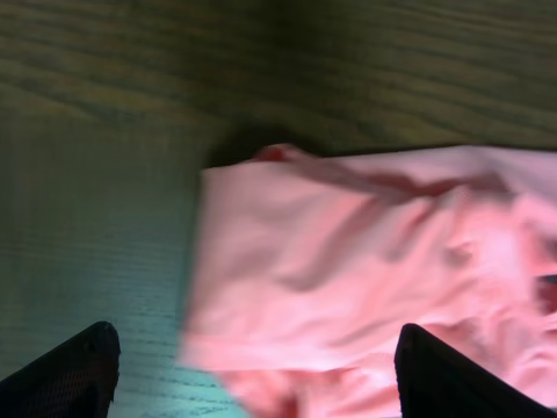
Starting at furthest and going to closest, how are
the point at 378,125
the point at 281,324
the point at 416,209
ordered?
the point at 378,125, the point at 416,209, the point at 281,324

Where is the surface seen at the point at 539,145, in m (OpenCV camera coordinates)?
(0.180, -0.044, 0.272)

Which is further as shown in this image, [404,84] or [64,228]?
[404,84]

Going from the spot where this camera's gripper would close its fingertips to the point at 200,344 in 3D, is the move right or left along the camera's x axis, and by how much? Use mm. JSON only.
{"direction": "left", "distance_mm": 37}

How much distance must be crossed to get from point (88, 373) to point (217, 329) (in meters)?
0.131

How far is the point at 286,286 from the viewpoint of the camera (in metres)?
0.211

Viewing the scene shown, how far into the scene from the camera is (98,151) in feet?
0.726

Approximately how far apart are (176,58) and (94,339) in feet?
0.623

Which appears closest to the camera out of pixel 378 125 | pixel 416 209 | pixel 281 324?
pixel 281 324

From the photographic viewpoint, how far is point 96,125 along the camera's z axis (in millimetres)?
221

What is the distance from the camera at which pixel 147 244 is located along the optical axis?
0.229 m

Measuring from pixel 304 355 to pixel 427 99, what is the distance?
182mm

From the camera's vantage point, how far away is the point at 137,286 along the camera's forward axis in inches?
9.02

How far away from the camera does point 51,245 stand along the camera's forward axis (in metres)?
0.219

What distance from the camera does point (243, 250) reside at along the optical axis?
0.211 meters

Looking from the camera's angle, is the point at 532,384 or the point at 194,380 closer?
the point at 194,380

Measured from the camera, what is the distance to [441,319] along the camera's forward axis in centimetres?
24.1

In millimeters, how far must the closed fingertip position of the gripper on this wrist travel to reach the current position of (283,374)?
154

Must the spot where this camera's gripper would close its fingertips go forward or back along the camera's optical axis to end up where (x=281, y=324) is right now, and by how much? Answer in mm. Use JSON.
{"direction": "forward", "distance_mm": 115}

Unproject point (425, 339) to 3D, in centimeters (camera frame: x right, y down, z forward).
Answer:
(3.2, 2.9, 8.4)

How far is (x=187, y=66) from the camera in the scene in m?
0.228

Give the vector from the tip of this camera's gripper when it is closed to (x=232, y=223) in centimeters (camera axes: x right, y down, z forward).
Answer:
(-1.8, -2.6, 11.6)

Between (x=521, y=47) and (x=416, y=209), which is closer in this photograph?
(x=416, y=209)

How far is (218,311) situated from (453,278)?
0.472ft

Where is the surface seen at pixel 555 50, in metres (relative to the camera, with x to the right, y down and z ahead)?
(0.189, -0.109, 0.271)

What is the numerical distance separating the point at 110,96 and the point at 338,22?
15.0cm

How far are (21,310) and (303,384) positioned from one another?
0.587ft
